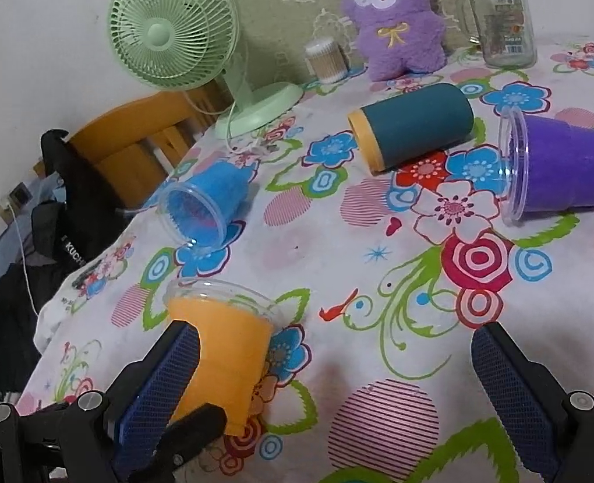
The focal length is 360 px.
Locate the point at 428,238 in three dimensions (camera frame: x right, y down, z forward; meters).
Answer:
(0.092, -0.002, 0.240)

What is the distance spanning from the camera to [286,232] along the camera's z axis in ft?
1.038

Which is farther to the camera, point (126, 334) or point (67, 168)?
point (67, 168)

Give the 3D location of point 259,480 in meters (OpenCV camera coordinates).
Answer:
(-0.024, 0.133, 0.168)

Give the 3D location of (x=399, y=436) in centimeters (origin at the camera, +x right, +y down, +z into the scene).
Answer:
(4.9, 9.9, 15.6)

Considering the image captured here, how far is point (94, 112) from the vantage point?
855 millimetres

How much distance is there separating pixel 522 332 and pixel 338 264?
0.138 meters

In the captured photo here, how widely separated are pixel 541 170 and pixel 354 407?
170 mm

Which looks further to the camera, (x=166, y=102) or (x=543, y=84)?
(x=166, y=102)

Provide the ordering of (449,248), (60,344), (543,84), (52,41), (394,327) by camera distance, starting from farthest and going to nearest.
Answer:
1. (52,41)
2. (60,344)
3. (543,84)
4. (449,248)
5. (394,327)

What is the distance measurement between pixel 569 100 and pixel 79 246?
1.129 meters

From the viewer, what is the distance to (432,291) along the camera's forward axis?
20.8cm

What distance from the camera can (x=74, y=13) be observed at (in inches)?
24.90

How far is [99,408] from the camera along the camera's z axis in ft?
0.228

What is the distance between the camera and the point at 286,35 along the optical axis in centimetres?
58.0

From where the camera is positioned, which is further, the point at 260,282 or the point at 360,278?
the point at 260,282

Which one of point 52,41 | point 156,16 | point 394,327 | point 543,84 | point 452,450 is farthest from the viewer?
point 52,41

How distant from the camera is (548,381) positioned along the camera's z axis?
2.75 inches

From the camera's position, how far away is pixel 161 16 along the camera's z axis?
0.402 metres

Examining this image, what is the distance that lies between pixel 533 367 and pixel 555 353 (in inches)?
3.81

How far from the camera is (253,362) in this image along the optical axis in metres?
0.191

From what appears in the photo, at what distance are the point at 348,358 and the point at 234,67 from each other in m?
0.518

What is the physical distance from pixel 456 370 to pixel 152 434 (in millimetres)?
151
